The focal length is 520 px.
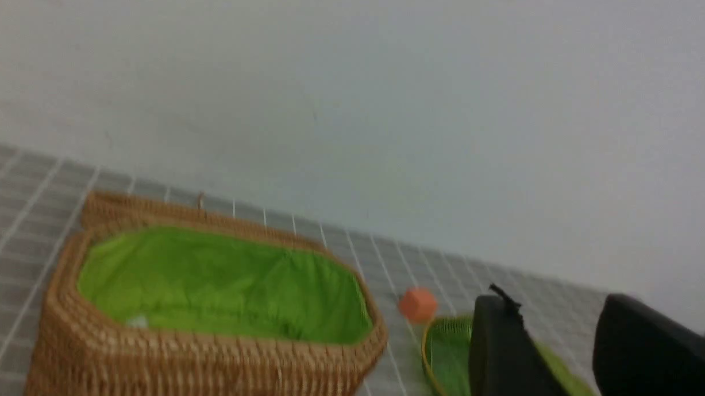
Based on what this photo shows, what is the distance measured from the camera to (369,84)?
717mm

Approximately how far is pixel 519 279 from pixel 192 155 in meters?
0.598

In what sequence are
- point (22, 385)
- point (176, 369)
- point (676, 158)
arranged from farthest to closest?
point (676, 158)
point (22, 385)
point (176, 369)

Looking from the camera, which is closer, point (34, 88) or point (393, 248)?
point (34, 88)

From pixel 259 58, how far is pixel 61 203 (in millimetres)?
312

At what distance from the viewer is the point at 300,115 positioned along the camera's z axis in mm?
722

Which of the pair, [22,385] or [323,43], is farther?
[323,43]

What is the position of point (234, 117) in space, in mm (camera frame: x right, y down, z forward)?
(-161, -110, 707)

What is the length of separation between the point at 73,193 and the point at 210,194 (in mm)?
175

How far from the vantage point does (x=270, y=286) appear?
516 millimetres

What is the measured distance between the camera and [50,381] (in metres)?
0.357

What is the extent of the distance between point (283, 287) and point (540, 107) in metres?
0.498

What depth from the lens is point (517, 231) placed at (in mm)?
901

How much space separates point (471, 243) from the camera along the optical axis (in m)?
0.897

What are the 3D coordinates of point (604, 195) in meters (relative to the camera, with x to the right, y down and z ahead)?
(0.434, -0.003, 0.895)

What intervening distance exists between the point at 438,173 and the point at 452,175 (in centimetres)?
2.4

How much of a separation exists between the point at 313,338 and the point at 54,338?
0.224 m

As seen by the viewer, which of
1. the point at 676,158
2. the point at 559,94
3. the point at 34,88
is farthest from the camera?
the point at 676,158

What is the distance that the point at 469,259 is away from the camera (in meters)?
0.926

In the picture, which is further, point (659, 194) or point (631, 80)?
point (659, 194)

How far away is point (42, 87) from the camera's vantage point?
0.657 meters

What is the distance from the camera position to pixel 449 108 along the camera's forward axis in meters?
0.757

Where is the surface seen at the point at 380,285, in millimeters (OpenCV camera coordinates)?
(40, 125, 735)
